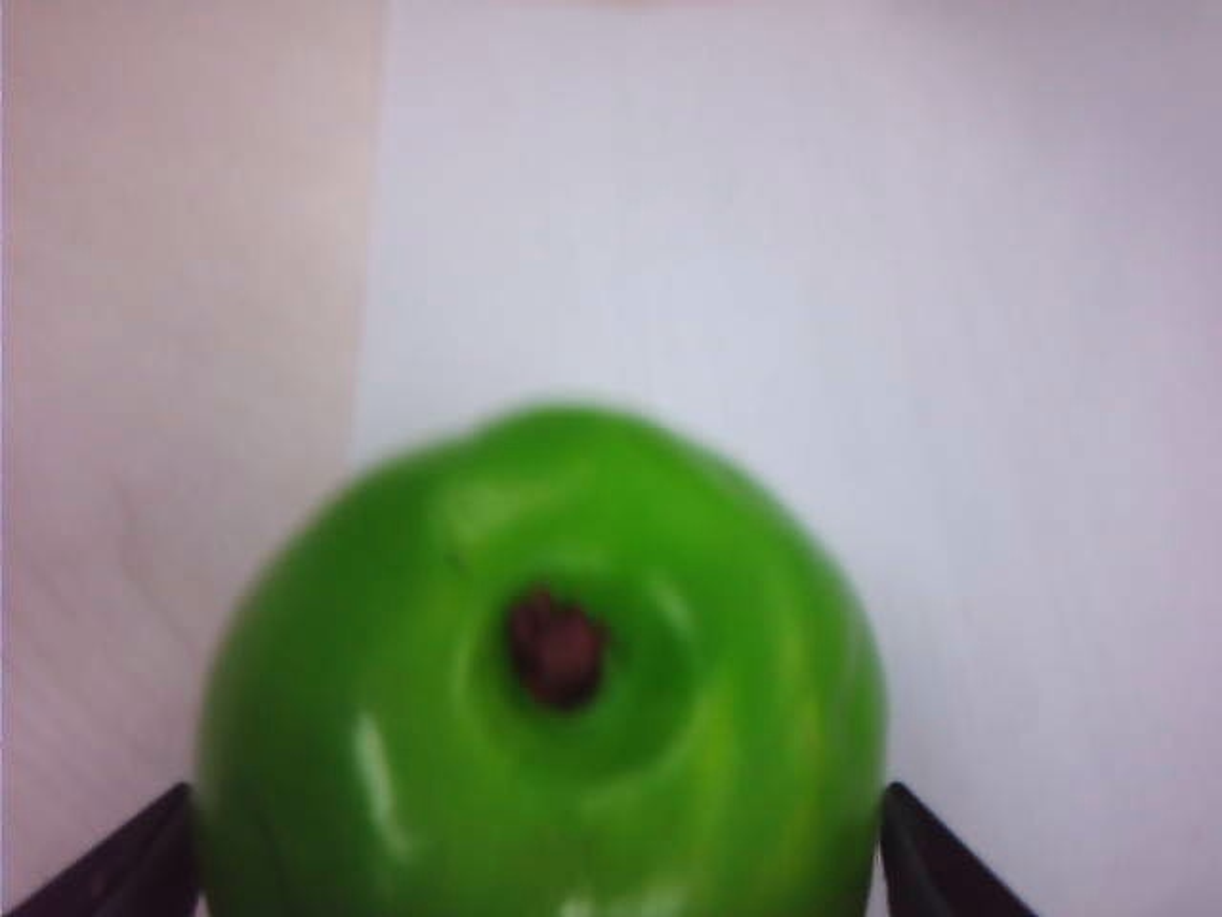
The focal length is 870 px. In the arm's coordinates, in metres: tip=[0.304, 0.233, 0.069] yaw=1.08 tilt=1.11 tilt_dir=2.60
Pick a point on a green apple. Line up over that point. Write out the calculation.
Green apple: at (543, 709)
Going straight down, the gripper lands at: (540, 794)
Offset right in the picture ≈ -0.001 m
Offset up in the picture ≈ 0.003 m
Picture right, in the arm's axes = (cos(yaw), sin(yaw)) = (cos(1.08), sin(1.08)) = (0.471, 0.882)
Picture up, in the arm's axes = (-sin(yaw), cos(yaw)) = (-0.882, 0.471)
Move = offset right * picture right + offset up * picture up = -0.001 * (0.471, 0.882) + 0.003 * (-0.882, 0.471) = (-0.003, 0.001) m
Target = tip + move = (0.304, 0.233) + (-0.003, 0.001) = (0.301, 0.234) m
Distance to move = sqrt((-0.003)^2 + 0.001^2) = 0.003 m
Already lined up (within 0.02 m)? 0.003 < 0.02, so yes
